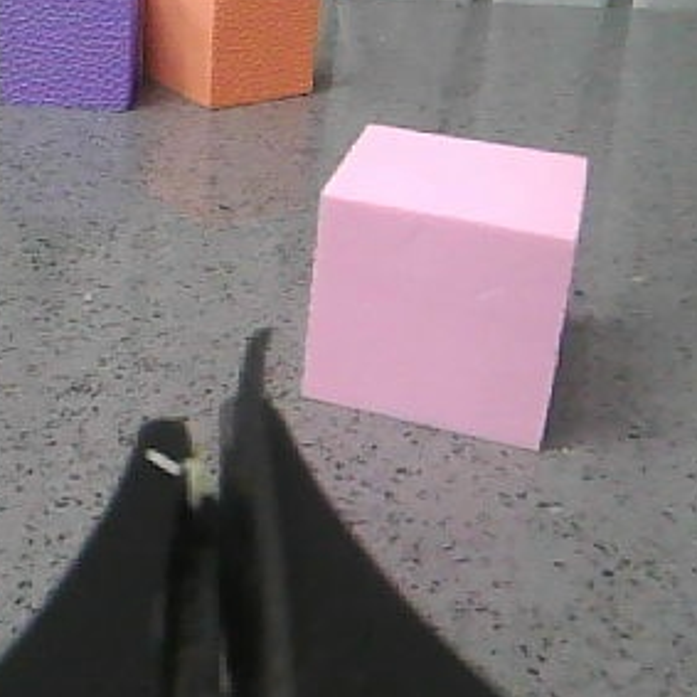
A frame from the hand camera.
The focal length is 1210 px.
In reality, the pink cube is 6.2cm wide.
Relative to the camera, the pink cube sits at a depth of 29.8cm.
